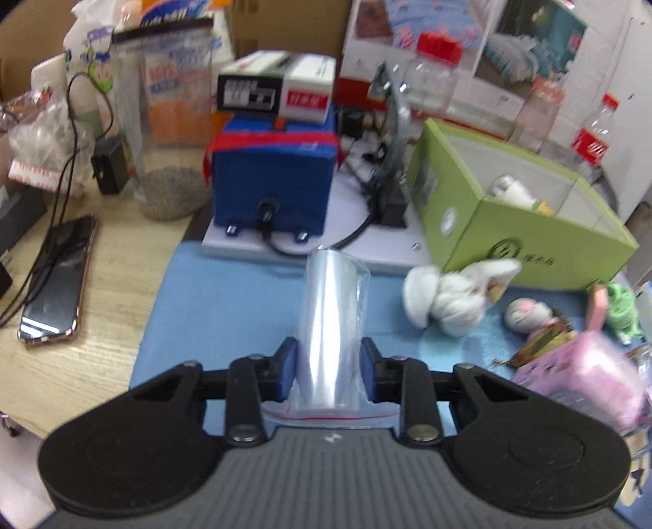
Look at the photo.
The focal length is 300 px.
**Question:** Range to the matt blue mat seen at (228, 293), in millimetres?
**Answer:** 226

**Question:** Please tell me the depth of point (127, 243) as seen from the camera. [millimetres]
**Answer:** 248

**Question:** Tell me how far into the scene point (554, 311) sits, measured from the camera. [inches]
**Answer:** 9.0

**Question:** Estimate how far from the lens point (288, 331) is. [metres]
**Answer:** 0.216

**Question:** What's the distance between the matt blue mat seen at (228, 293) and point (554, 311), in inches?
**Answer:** 11.4

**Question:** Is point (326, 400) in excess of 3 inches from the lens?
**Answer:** Yes.

